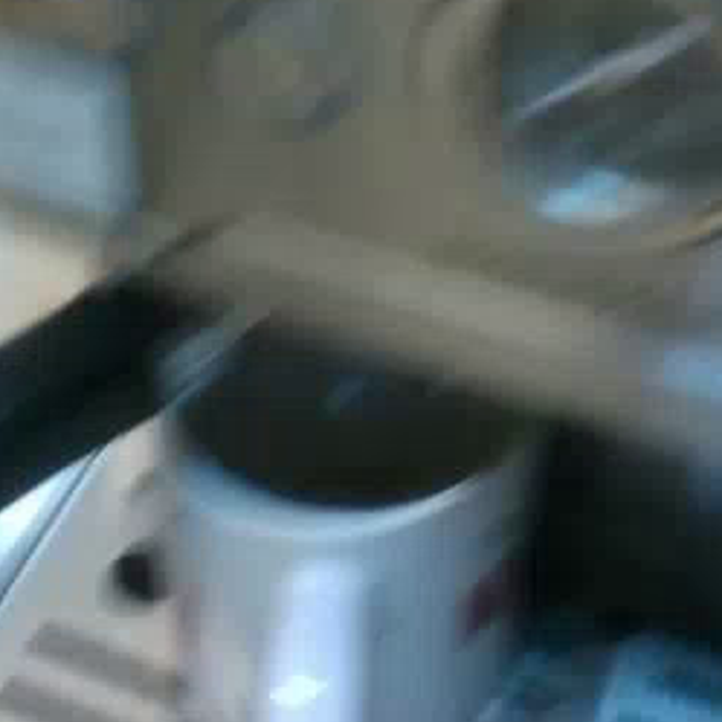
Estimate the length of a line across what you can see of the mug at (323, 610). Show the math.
Actual size: about 7.4 cm
Endpoints: (178, 610), (514, 610)
Size in the image = 514 - 178 = 336 px
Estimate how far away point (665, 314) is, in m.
0.23
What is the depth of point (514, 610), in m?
0.40
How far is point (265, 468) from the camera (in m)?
0.34
